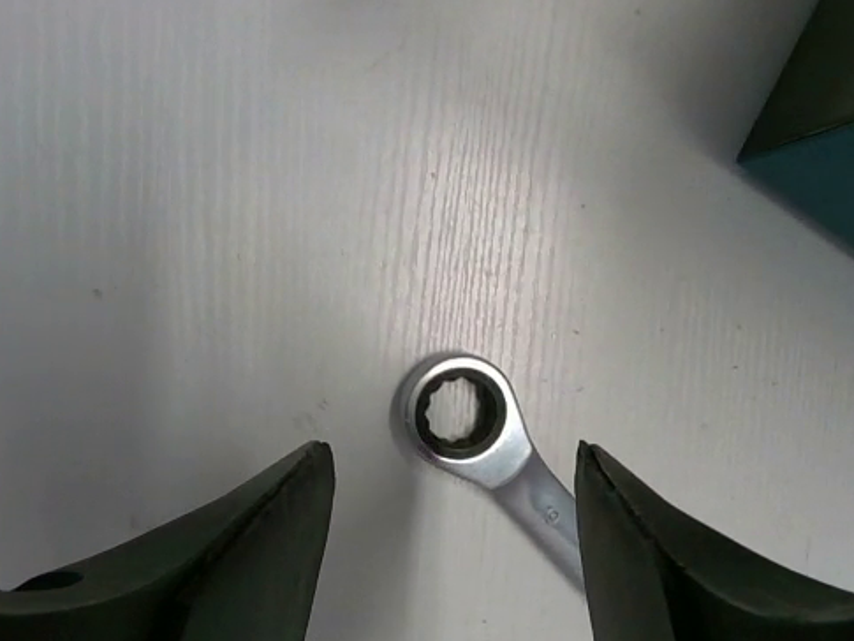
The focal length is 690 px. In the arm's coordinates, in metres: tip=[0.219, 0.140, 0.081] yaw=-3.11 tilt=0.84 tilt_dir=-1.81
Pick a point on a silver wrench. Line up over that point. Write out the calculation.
Silver wrench: pixel (493, 456)
Spot straight below the gripper: (399, 419)
Offset right in the image ~ 0.030 m
Offset up in the image ~ -0.013 m
Image right, in the arm's axes = (cos(yaw), sin(yaw)) = (cos(-3.11), sin(-3.11)) = (-1.000, -0.032)
Image up, in the arm's axes = (-sin(yaw), cos(yaw)) = (0.032, -1.000)
Move = offset right * image right + offset up * image up = 0.030 * (-1.000, -0.032) + (-0.013) * (0.032, -1.000) = (-0.030, 0.012) m
New position = tip + move = (0.219, 0.140) + (-0.030, 0.012) = (0.189, 0.152) m
Distance to move = sqrt((-0.030)**2 + 0.012**2) = 0.032 m
Lined up before moving (within 0.02 m)? 0.032 >= 0.02, so no
